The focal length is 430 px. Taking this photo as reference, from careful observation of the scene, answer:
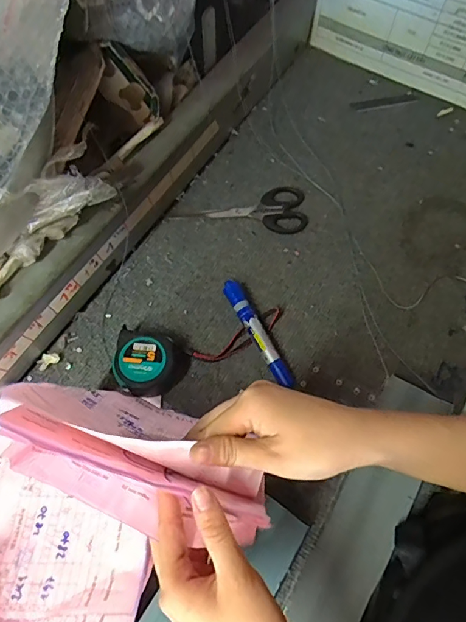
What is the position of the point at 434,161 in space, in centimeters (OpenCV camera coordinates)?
(28.5, -21.1, 60.8)

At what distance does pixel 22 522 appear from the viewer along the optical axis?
39.4 cm

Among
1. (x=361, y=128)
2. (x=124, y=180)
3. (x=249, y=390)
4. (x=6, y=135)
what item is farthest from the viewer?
(x=361, y=128)

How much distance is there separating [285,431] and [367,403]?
0.715ft

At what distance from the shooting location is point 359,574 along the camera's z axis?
0.381 m

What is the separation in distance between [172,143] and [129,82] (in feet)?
0.273

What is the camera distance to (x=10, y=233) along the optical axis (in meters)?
0.399

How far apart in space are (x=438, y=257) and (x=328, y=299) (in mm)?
155

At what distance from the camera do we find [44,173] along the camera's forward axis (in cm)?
39.3

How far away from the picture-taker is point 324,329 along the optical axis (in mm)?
495

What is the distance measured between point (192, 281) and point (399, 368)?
0.257m

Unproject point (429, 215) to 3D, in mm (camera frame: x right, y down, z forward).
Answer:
(257, -125, 562)

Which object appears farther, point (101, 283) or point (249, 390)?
point (101, 283)

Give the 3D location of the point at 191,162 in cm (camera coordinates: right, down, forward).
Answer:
(-5.4, -19.1, 55.3)

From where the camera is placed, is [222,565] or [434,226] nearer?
[222,565]

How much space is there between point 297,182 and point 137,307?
0.898 feet

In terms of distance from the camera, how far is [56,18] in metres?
0.300

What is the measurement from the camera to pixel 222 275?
1.718 feet

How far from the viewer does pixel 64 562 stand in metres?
0.371

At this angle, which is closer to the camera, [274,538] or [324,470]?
[324,470]

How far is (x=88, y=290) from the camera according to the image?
497 millimetres

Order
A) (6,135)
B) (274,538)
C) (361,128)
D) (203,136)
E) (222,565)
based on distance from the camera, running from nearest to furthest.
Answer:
1. (222,565)
2. (6,135)
3. (274,538)
4. (203,136)
5. (361,128)

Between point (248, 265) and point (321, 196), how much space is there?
0.148 m
